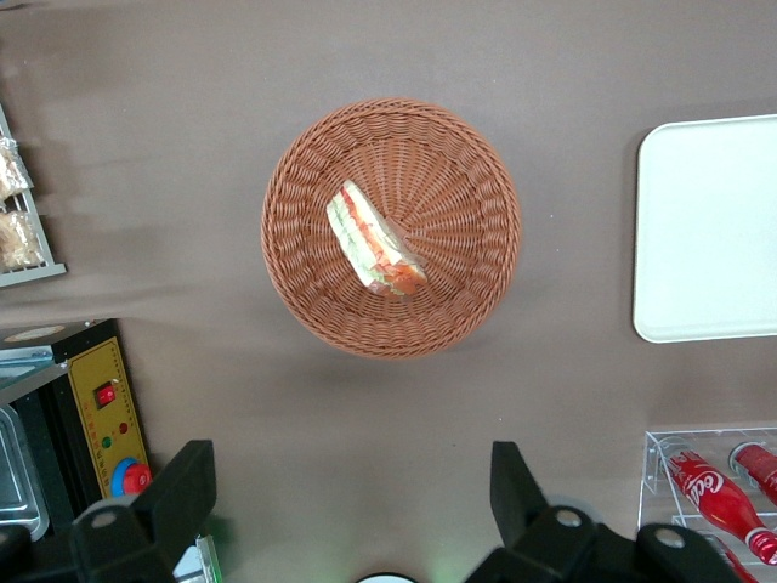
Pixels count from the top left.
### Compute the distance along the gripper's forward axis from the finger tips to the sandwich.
The sandwich is 33.5 centimeters ahead.

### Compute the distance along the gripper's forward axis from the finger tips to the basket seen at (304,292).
The basket is 41.1 centimeters ahead.

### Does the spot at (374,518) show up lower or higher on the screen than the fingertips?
The spot at (374,518) is lower in the picture.

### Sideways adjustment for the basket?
Something like 9.1 centimeters to the left.

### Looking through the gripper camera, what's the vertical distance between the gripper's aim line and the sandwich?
Moving 5.6 centimeters up aligns it.

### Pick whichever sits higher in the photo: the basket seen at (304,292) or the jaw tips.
In the photo, the basket seen at (304,292) appears higher than the jaw tips.

